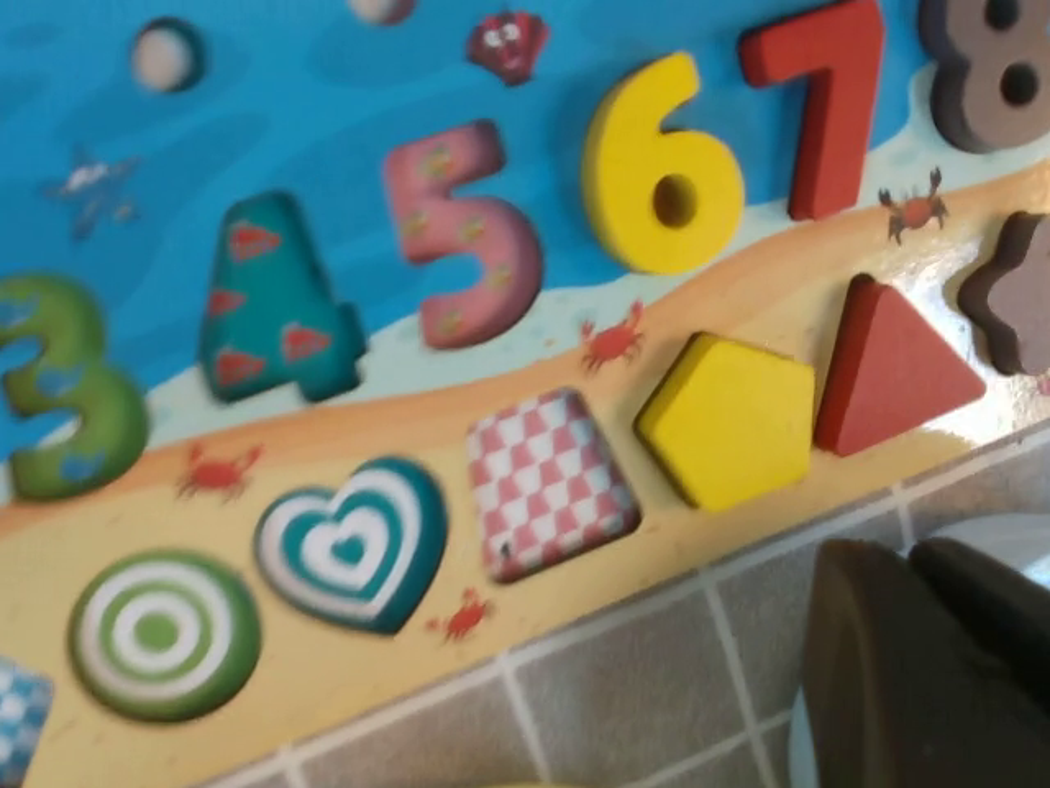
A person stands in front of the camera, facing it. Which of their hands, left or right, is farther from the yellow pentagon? right
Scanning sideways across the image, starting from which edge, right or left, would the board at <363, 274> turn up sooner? left
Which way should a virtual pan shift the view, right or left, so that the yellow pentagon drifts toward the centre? right
